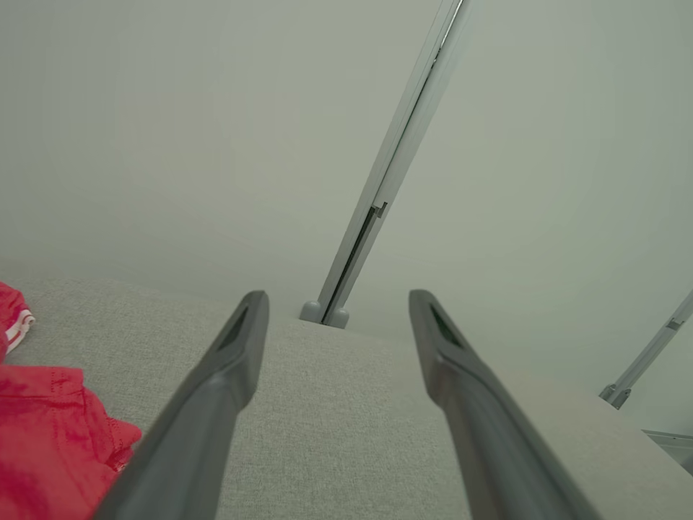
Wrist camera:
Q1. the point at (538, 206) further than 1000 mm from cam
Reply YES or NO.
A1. NO

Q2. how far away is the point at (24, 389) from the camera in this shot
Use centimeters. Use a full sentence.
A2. Seen from the camera, the point at (24, 389) lies at a depth of 19.3 cm.

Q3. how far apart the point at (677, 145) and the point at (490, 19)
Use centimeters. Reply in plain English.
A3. Straight-line distance, the point at (677, 145) to the point at (490, 19): 55.0 cm.

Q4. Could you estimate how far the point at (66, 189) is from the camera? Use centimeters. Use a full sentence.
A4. The estimated depth of the point at (66, 189) from the camera is 60.8 cm.

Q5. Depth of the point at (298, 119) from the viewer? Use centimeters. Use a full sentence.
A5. In this image, the depth of the point at (298, 119) is roughly 63.7 cm.

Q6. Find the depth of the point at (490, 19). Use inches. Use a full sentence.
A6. From where the picture was taken, the point at (490, 19) is about 24.8 in away.

